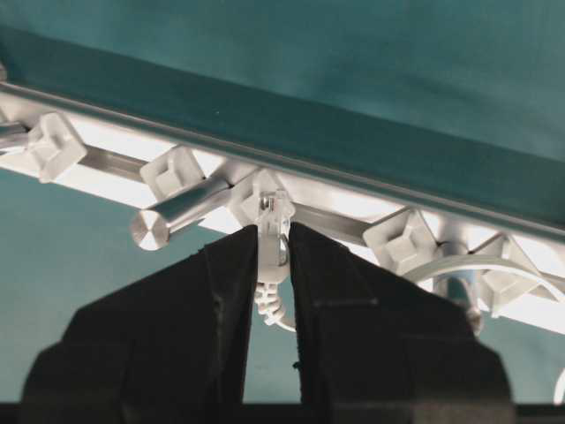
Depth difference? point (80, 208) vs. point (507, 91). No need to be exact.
~54 millimetres

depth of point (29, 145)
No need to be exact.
~216 millimetres

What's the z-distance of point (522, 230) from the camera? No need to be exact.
~183 millimetres

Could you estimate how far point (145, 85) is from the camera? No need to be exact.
~235 millimetres

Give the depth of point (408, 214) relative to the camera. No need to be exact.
~187 millimetres

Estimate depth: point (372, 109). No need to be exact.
~214 millimetres

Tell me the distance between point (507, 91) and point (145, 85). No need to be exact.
~139 millimetres

